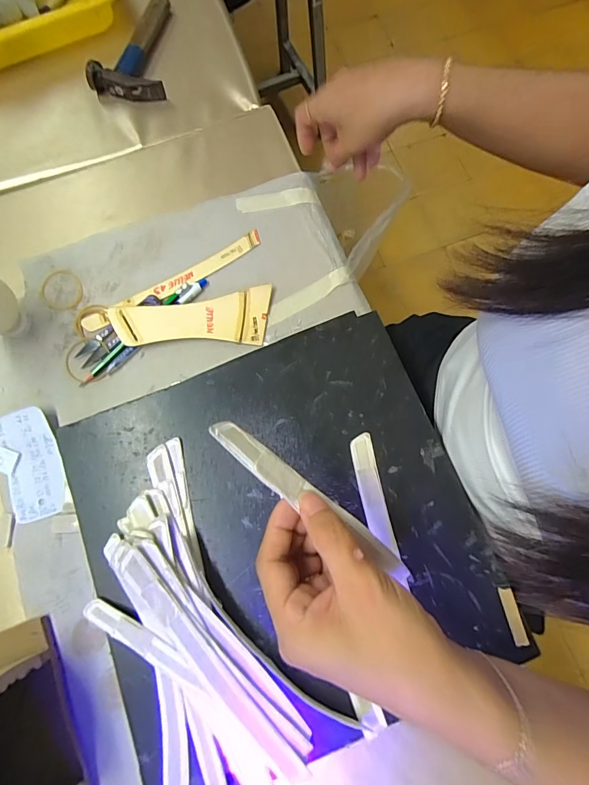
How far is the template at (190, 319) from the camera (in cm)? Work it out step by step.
Endpoints: (112, 329), (270, 306)
Actual size ≈ 16.2 cm
Size in pixels = √((270 - 112)² + (329 - 306)²) = 160 px
Focal length ≈ 400 px
Depth = focal length · actual size / size in pixels = 400 · 16.2 / 160 = 40.5 cm
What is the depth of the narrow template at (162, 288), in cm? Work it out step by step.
Endpoints: (81, 328), (259, 237)
Actual size ≈ 21.0 cm
Size in pixels = √((259 - 81)² + (328 - 237)²) = 200 px
Depth = focal length · actual size / size in pixels = 400 · 21.0 / 200 = 42.0 cm
